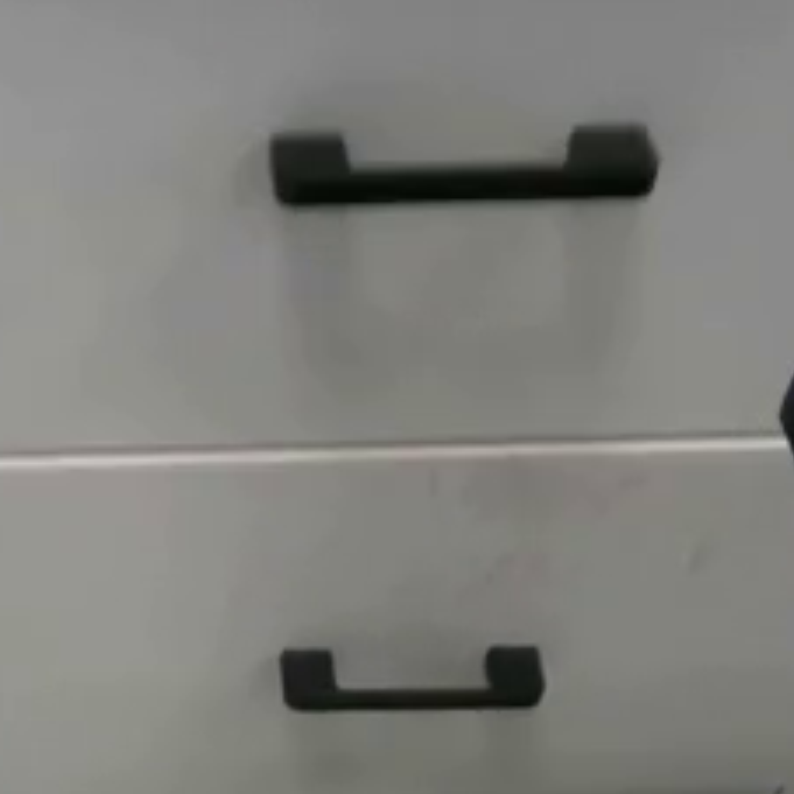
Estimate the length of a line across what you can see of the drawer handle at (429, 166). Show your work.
True size ≈ 10.0 cm
Endpoints: (271, 171), (655, 161)
Size in pixels = √((655 − 271)² + (171 − 161)²) = 384 px
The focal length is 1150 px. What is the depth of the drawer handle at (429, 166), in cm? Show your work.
Distance from the camera = focal length × true size / size in pixels = 1150 × 10.0 / 384 = 29.9 cm
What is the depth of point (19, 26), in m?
0.28
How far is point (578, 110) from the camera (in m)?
0.30
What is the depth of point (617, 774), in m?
0.51
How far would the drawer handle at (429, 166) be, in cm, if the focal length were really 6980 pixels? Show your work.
Distance from the camera = focal length × true size / size in pixels = 6980 × 10.0 / 384 = 181.8 cm
